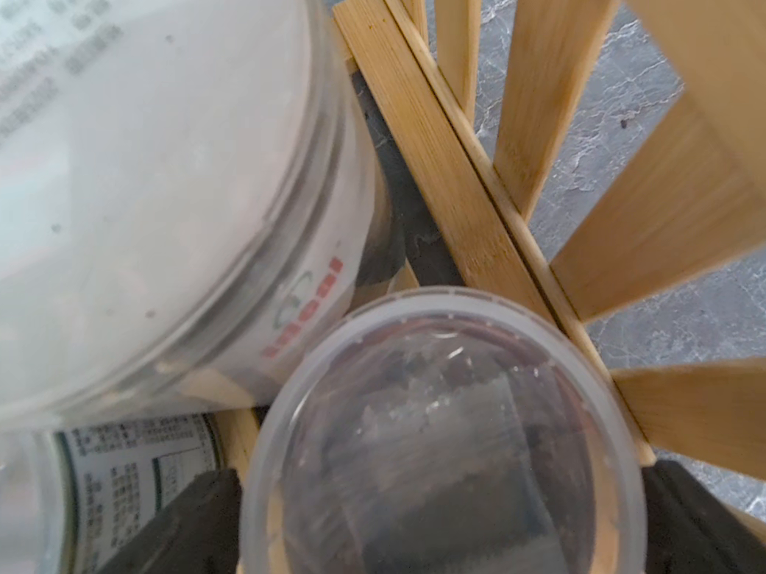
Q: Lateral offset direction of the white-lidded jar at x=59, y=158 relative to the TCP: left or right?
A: In the photo, the white-lidded jar at x=59, y=158 is found to the left of the gripper.
